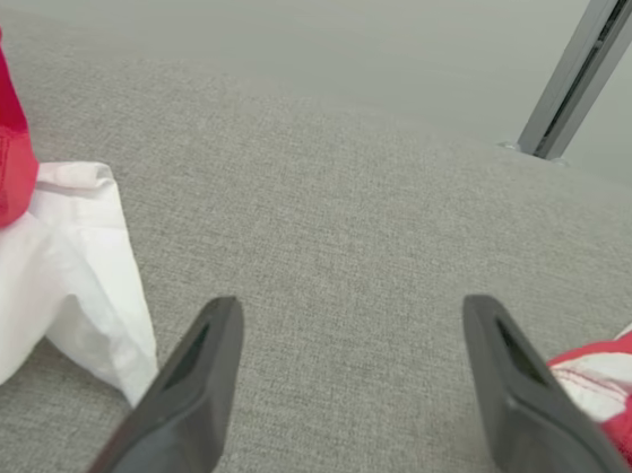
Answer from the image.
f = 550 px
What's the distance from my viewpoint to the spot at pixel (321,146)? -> 31.5 centimeters
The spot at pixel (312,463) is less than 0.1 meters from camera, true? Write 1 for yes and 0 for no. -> 0
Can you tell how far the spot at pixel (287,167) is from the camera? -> 28.5 centimeters
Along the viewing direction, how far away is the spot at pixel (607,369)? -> 15.2 centimeters
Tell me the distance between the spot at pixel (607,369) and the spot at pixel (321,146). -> 20.3 centimeters
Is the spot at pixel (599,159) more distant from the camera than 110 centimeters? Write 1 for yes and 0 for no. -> 0
